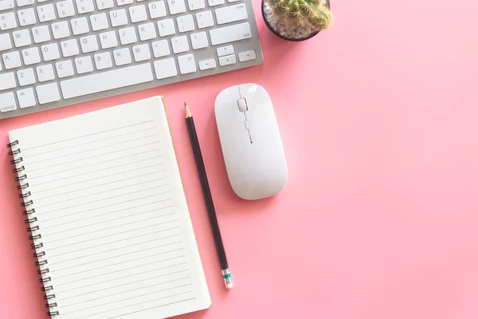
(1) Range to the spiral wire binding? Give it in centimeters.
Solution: roughly 71.9 cm
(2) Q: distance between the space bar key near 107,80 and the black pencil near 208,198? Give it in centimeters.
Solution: roughly 15.3 cm
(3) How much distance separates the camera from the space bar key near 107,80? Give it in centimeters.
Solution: roughly 71.8 cm
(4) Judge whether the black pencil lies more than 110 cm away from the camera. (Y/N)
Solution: N
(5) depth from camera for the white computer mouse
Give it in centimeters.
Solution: roughly 70.3 cm
